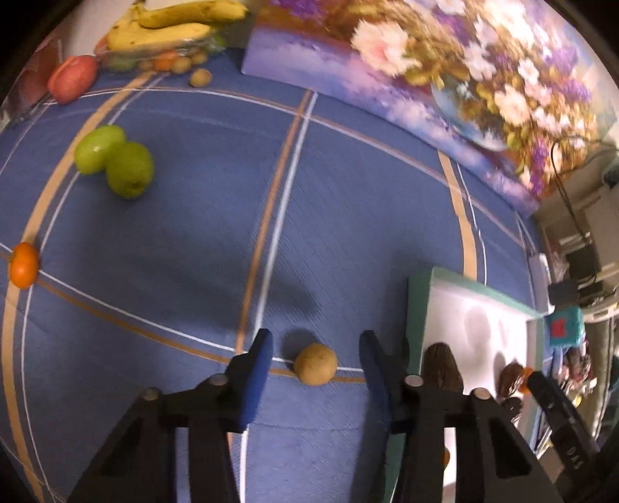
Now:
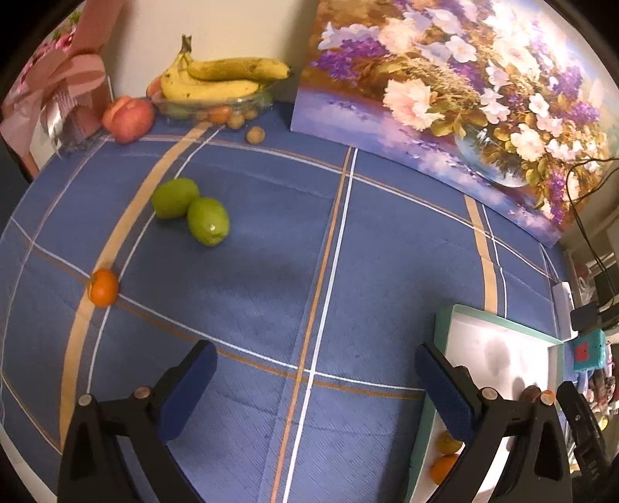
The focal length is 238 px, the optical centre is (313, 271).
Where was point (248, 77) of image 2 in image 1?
[201, 19]
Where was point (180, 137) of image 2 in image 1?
[120, 89]
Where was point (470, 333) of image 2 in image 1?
[449, 302]
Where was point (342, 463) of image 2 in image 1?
[303, 464]
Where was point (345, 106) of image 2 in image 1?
[306, 46]
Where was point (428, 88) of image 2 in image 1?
[405, 33]
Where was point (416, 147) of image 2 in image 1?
[386, 94]
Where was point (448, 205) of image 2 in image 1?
[421, 157]
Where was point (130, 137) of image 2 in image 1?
[71, 95]
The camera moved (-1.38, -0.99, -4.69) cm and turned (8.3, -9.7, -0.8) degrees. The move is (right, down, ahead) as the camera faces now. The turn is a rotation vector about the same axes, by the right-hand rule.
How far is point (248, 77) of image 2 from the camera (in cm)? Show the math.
Same point in image 1: (201, 19)
Lens distortion: too large to triangulate
Estimated depth ≈ 24.3 cm
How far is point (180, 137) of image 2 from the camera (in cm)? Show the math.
Same point in image 1: (120, 89)
Lens distortion: too large to triangulate
Estimated depth ≈ 26.8 cm
